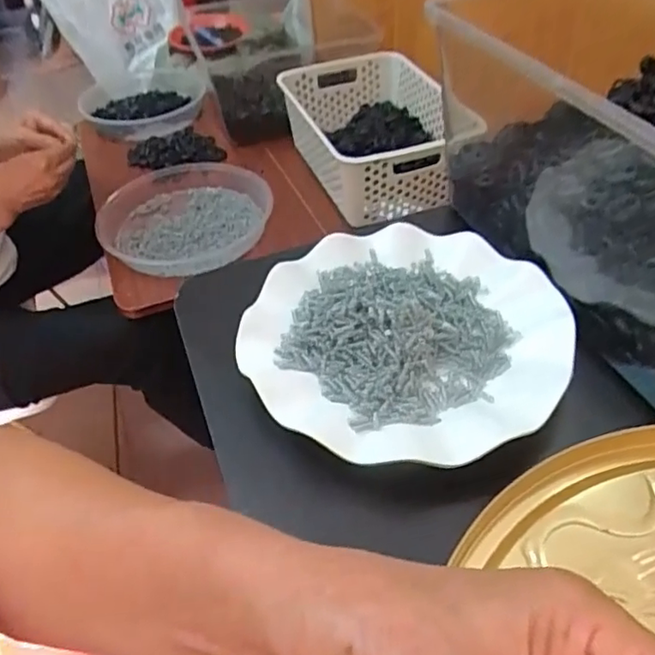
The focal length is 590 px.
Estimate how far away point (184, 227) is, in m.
0.832
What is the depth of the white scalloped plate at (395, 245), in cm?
35.1
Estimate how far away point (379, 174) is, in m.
0.820
